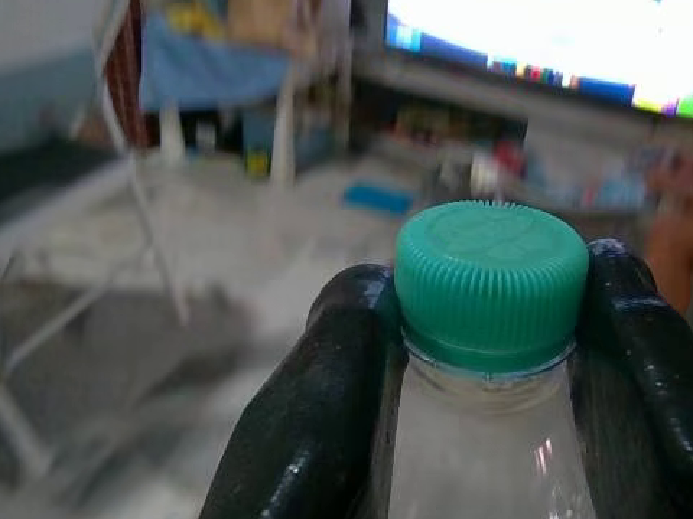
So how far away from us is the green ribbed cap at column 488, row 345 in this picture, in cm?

8.0 cm

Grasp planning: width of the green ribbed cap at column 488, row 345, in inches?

1.1 in

